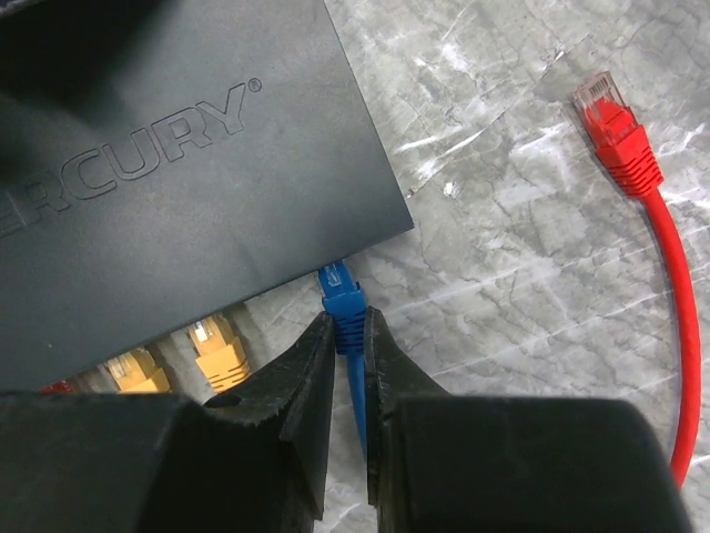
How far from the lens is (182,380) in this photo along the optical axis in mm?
158

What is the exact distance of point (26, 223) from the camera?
0.122 m

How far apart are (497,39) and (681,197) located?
0.088 m

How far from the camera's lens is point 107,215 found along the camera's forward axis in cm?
12.3

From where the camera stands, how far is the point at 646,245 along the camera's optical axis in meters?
0.160

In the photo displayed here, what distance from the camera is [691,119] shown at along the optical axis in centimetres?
15.3

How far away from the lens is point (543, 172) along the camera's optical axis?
153 mm

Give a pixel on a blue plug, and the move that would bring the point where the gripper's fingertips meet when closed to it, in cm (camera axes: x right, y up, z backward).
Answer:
(341, 298), offset (-0.2, 0.7, 0.8)

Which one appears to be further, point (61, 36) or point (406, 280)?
point (406, 280)

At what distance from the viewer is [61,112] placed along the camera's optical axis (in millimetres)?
118

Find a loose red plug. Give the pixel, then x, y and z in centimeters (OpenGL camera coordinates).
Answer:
(616,128), at (8.3, 4.5, -14.2)

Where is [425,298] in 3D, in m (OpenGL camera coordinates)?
(0.022, -0.012, -0.158)

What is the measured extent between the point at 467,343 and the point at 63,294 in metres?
0.132

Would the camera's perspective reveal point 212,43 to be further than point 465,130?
No

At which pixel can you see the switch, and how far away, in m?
(166, 167), 0.122 m

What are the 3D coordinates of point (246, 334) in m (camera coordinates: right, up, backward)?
(-0.042, -0.025, -0.157)

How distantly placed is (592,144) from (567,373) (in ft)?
0.279

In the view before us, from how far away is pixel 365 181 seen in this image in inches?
5.21

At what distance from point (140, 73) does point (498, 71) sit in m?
0.111

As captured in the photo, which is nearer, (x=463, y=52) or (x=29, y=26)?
(x=29, y=26)
